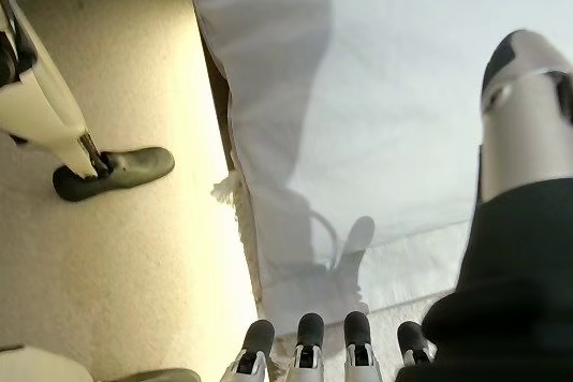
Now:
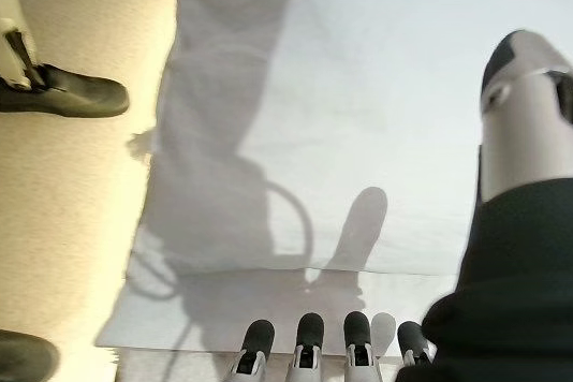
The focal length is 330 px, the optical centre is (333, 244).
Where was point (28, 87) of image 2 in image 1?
[96, 175]
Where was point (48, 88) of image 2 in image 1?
[112, 170]
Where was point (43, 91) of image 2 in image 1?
[109, 174]
